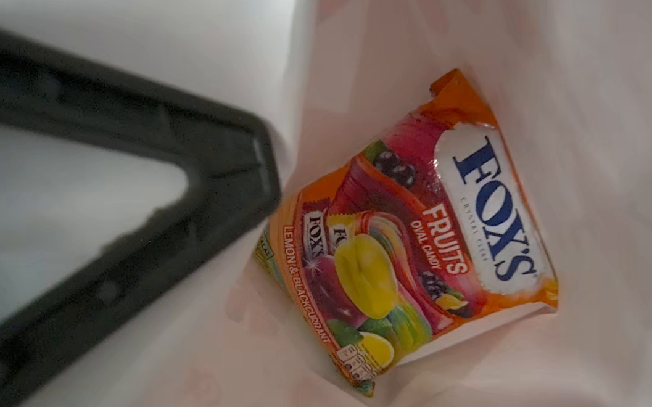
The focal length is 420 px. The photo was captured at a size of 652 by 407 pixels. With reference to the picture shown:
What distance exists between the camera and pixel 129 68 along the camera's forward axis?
6.4cm

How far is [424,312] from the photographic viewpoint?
178 mm

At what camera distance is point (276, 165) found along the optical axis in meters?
0.07

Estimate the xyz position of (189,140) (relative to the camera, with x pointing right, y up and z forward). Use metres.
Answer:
(-0.020, 0.008, 0.064)

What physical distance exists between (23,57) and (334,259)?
15.1 centimetres

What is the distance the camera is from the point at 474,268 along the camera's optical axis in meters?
0.17

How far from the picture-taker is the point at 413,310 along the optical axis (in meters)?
0.18

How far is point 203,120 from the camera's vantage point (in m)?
0.07

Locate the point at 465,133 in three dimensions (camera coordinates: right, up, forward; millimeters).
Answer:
(53, 23, 168)

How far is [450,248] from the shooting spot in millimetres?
171

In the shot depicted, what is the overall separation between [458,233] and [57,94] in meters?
0.15

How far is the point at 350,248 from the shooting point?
18.9cm

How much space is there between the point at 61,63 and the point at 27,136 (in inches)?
0.39

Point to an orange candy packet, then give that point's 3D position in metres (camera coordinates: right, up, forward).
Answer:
[409,229], at (0.035, -0.012, 0.177)

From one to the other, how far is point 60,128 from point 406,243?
0.466 ft
